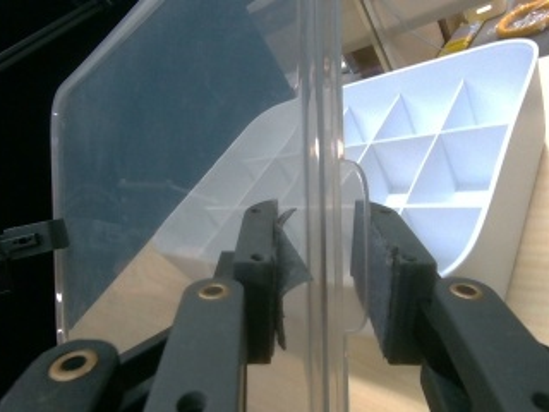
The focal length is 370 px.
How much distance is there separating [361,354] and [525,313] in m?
0.10

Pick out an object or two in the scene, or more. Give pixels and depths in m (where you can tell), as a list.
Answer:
- tray (453, 163): 0.296 m
- lid (179, 129)

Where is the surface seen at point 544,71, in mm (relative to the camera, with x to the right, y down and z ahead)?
(267, -133, 359)

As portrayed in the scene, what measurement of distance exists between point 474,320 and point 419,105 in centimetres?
33.6

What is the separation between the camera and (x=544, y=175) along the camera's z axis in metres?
0.27

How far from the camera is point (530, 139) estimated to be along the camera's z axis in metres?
0.25

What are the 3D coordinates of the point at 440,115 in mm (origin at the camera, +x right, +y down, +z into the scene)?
(158, -86, 351)

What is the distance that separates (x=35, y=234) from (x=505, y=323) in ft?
1.05

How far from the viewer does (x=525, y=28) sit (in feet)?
5.26

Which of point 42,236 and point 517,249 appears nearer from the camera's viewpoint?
point 517,249

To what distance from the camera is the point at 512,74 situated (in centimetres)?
29.4

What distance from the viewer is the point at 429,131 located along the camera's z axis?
36.4 centimetres

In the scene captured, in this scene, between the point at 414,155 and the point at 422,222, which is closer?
the point at 422,222

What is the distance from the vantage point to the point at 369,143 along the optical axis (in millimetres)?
338

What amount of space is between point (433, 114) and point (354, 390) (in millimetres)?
259

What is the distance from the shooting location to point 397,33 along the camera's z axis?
1.70 meters

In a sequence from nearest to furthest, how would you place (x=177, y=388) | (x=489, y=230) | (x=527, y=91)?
(x=177, y=388)
(x=489, y=230)
(x=527, y=91)

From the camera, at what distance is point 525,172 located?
0.809ft
